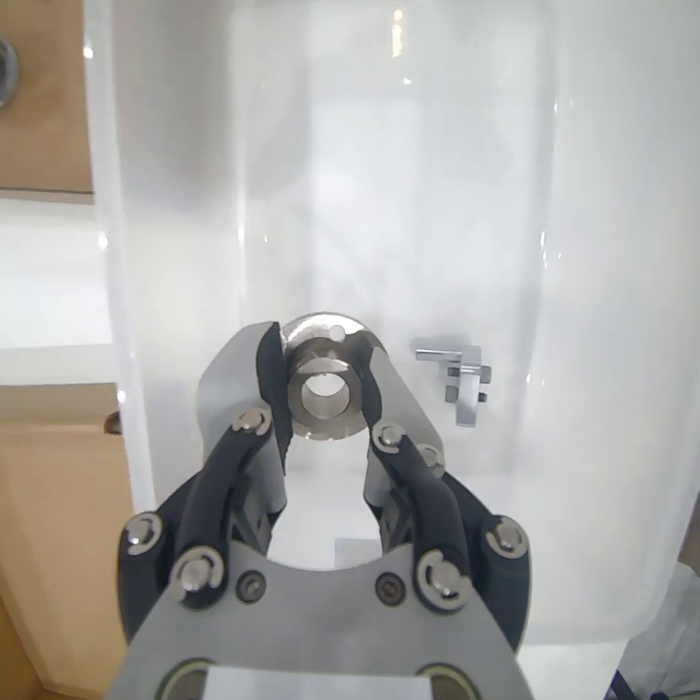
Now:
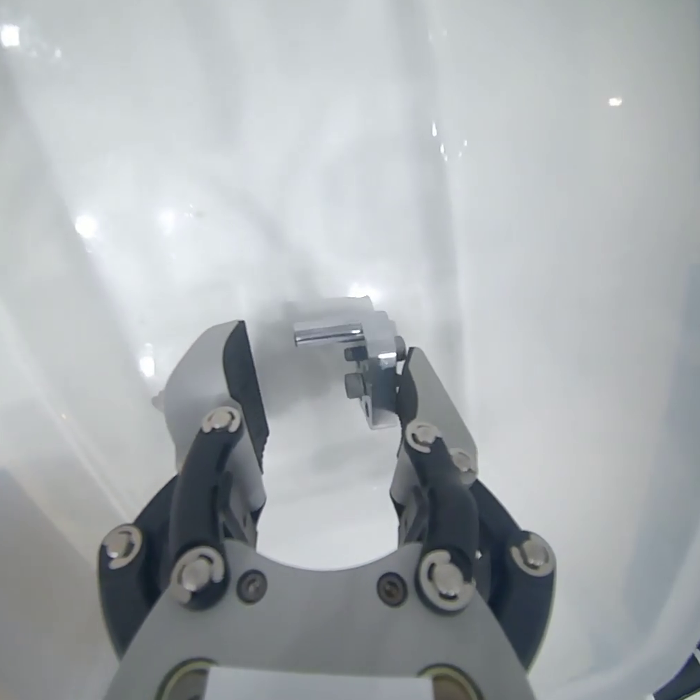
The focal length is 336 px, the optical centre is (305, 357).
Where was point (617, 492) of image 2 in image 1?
[624, 559]
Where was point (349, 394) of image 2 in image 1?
[447, 399]
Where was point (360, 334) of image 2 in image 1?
[464, 355]
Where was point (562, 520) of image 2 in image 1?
[574, 571]
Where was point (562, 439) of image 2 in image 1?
[586, 491]
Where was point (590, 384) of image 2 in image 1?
[614, 450]
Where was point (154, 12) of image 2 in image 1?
[396, 147]
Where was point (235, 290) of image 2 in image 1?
[386, 309]
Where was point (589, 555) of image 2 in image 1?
[591, 618]
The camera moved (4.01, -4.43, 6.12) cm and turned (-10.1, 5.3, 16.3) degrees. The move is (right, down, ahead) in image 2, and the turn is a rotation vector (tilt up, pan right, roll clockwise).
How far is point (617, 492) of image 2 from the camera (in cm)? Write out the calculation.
In image 1: (624, 559)
Lens distortion: too large to triangulate
Depth ~ 18.3 cm
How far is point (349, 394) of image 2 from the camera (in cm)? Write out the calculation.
In image 1: (447, 399)
Lens distortion: small
With the camera's turn undone = (447, 399) rotated by (10.1, -5.3, -16.3) degrees = (410, 304)
Disparity in y = 304 - 394 = -90 px
Pixels from centre = 304 - 357 = -53 px
Depth = (focal length * move down - pixels from centre * move ahead) / disparity = (336 * (-4.43) - (-53) * 6.12) / (-90) = (-1488.48 - (-324.36)) / (-90) = -1164.12 / (-90) = 12.9 cm
